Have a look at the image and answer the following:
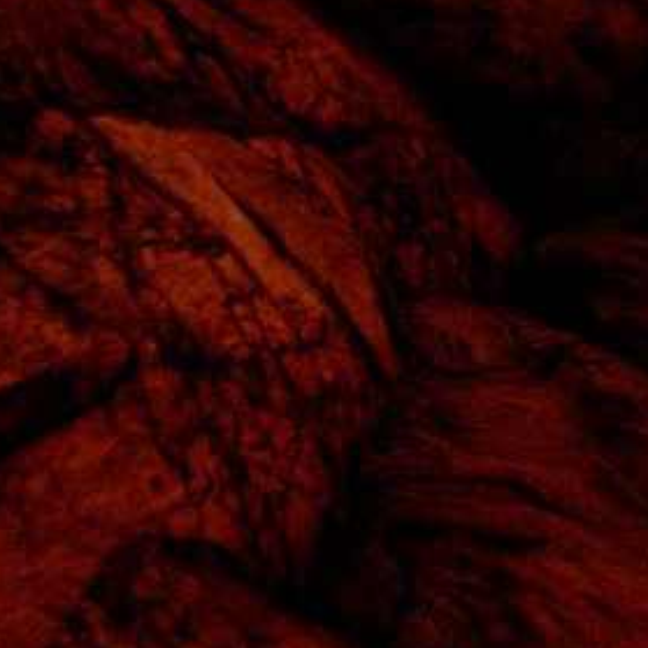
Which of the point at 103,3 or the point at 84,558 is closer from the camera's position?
the point at 84,558

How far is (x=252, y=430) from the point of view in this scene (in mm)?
4497

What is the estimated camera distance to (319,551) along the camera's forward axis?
176 inches

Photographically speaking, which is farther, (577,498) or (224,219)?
(224,219)

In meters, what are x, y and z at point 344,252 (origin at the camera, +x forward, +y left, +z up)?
(6.34, -0.16, 0.60)

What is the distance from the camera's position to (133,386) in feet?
13.4

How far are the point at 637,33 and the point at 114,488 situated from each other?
8.32m

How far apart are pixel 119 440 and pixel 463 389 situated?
2964mm

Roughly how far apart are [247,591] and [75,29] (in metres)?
4.77

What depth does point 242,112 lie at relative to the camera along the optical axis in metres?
6.49

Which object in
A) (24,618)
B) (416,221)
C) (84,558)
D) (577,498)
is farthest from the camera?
(416,221)

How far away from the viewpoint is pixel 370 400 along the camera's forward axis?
5.61 m

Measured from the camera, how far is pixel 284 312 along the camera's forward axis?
17.3ft

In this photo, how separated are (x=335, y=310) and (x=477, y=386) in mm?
1279

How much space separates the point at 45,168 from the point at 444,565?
3391mm

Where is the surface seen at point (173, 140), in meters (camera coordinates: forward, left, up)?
(5.54, 1.15, 1.36)

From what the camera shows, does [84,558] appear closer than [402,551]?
Yes

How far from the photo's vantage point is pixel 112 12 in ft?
21.3

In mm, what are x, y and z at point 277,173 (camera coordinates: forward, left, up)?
(6114, 401, 1228)

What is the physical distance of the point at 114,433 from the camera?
3850 mm

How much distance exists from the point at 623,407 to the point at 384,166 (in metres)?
4.09

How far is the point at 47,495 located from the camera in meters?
3.50

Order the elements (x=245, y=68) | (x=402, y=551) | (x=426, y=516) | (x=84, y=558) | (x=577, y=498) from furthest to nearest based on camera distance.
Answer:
(x=245, y=68), (x=577, y=498), (x=426, y=516), (x=402, y=551), (x=84, y=558)
